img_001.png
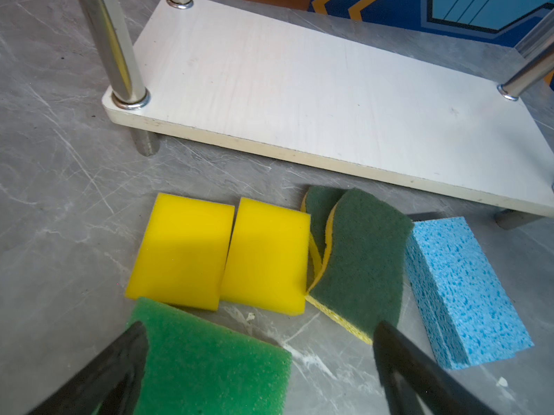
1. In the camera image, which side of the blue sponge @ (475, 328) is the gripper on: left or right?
Left
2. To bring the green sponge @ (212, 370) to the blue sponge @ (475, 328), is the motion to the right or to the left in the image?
Right
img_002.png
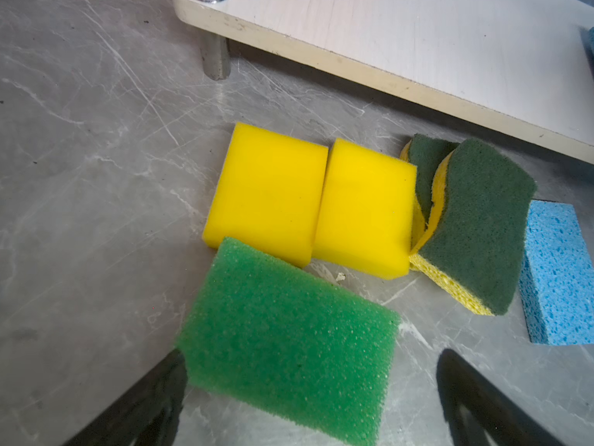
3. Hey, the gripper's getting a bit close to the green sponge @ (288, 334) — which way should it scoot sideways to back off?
Right
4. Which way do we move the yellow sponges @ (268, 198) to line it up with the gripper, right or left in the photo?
Right
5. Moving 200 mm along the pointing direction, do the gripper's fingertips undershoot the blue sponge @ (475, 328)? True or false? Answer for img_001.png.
False
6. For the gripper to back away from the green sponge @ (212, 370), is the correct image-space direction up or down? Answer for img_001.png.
Up
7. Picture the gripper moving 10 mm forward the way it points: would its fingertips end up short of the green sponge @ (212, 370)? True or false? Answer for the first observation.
True
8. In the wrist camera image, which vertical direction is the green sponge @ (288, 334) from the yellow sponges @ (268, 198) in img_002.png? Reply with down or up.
Down
